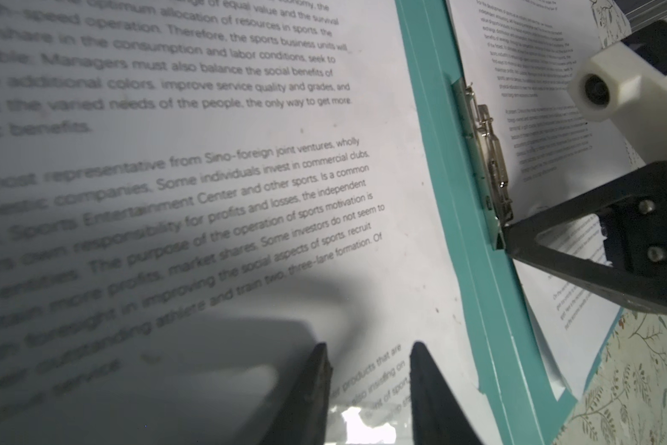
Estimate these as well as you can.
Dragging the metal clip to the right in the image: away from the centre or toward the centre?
away from the centre
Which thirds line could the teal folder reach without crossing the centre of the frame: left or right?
right
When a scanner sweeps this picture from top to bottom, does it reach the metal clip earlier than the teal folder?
yes
